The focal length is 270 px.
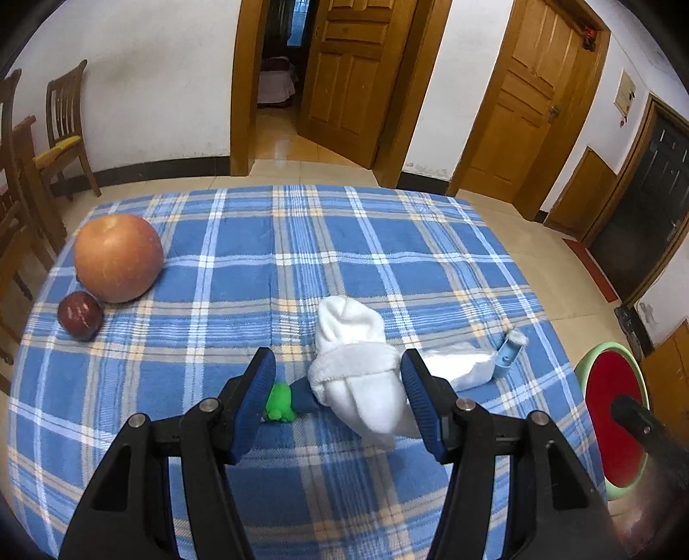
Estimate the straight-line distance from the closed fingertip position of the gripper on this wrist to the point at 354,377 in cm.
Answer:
1.8

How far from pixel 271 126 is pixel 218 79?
1.23 meters

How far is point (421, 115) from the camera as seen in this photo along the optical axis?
45.89 inches

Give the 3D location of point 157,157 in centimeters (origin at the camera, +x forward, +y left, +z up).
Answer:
(113.1, 106.9, 74.5)

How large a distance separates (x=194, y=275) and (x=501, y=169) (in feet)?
7.20

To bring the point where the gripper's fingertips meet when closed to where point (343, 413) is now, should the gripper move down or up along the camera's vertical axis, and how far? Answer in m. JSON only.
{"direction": "down", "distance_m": 0.024}

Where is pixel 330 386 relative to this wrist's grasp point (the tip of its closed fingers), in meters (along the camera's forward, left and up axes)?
(-0.014, 0.005, -0.012)

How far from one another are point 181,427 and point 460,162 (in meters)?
1.76

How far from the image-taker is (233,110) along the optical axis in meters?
1.05

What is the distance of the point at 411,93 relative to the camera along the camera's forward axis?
1.07 meters

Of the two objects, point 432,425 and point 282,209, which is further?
point 282,209

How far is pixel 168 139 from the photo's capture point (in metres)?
1.07

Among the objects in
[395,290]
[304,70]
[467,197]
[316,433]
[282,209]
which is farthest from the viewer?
[304,70]

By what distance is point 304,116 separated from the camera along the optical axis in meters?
1.80

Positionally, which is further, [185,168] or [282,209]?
[185,168]

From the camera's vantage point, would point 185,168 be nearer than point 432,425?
No

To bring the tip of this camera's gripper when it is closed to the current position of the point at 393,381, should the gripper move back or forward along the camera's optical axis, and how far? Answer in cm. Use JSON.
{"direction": "back", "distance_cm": 1.8}

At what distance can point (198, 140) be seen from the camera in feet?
3.72

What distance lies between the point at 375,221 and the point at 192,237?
0.605 ft

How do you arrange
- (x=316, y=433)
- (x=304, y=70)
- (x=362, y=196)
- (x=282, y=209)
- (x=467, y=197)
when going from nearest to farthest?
(x=316, y=433)
(x=282, y=209)
(x=362, y=196)
(x=467, y=197)
(x=304, y=70)

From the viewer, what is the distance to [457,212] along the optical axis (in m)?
0.32

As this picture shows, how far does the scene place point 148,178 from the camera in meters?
1.21

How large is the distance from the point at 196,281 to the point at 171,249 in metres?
0.05

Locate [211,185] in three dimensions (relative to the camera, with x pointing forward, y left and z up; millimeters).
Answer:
(1277, 725, 556)

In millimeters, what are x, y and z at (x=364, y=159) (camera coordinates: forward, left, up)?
(1634, -150, 845)

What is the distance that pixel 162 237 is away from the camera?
0.21 metres

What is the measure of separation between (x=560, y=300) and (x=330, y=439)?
1.69 metres
